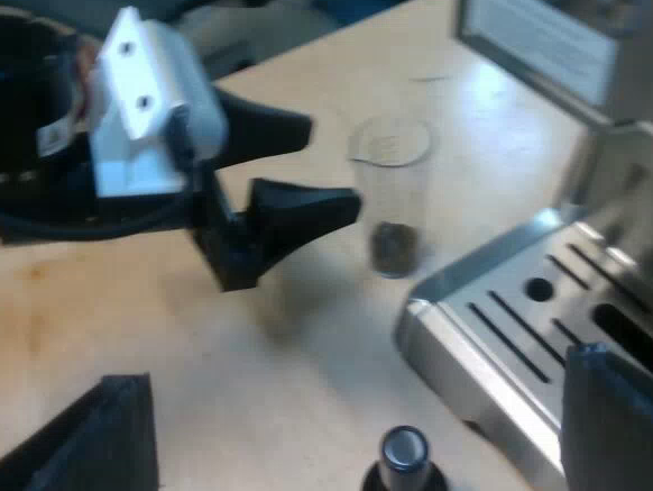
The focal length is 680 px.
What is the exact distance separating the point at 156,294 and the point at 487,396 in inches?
10.07

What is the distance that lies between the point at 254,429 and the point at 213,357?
6.3 cm

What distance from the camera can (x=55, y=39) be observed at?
1.036 feet

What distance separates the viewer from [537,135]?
58.7 cm

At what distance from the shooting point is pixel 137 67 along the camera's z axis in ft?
1.047

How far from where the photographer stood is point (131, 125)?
1.048 feet

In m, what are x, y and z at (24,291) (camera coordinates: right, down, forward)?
(-0.225, 0.035, 0.523)

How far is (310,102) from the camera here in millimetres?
647

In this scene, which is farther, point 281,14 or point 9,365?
point 281,14

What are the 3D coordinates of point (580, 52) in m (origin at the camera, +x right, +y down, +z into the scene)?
(0.087, -0.066, 0.235)

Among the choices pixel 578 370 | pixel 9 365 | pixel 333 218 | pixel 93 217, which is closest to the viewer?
pixel 578 370

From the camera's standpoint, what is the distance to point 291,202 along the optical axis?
36.4cm

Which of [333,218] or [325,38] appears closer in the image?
[333,218]

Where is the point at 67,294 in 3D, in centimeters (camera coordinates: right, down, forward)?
(-19.1, 3.7, 51.6)

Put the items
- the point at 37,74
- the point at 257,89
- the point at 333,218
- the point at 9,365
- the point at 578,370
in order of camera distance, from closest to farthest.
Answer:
the point at 578,370
the point at 37,74
the point at 333,218
the point at 9,365
the point at 257,89

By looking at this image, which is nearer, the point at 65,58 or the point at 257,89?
the point at 65,58

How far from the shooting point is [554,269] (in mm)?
421

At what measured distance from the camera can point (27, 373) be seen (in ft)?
1.550

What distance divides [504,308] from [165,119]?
0.221 meters

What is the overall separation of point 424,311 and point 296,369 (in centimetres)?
10.0

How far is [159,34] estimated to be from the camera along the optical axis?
32.4cm

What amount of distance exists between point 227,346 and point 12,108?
223 mm

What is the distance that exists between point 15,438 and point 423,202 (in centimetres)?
30.1
